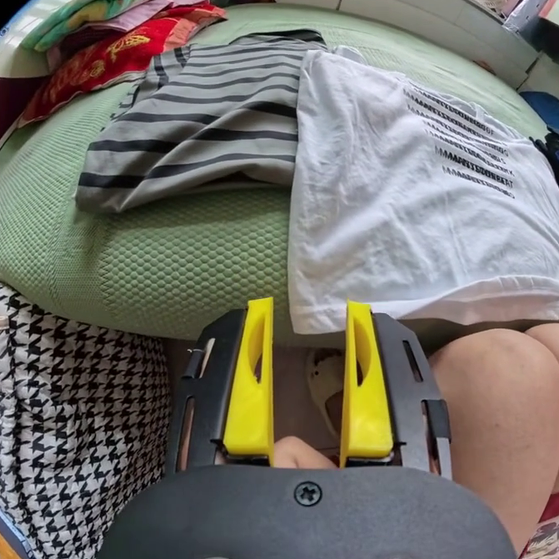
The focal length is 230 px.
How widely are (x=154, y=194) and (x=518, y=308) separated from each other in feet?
1.31

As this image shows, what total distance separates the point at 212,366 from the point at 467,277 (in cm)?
24.7

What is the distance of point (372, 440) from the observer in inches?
2.17

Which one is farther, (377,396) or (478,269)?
(478,269)

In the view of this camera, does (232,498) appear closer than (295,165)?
Yes

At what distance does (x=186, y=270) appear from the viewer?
195 mm

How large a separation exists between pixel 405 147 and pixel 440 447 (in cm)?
30.4

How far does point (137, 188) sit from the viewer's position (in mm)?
185

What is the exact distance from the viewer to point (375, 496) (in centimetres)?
3.6

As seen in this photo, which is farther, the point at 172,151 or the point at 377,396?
the point at 172,151

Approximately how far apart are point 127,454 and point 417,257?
0.52m

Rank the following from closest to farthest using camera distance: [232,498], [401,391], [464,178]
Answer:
[232,498] → [401,391] → [464,178]

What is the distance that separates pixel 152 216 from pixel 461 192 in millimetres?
340

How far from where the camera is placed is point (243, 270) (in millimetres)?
196

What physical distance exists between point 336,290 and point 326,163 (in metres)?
0.12

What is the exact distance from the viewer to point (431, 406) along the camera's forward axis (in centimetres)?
6.1

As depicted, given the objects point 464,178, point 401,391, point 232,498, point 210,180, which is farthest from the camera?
point 464,178

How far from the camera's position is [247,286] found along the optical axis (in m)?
0.20

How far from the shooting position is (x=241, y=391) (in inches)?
2.94

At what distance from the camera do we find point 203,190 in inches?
7.86

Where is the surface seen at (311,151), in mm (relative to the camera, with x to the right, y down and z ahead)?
(27, -120, 202)

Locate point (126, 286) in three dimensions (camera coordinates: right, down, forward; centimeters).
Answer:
(-14.1, 0.1, 19.3)

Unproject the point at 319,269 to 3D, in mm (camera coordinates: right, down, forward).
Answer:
(33, -9, 192)
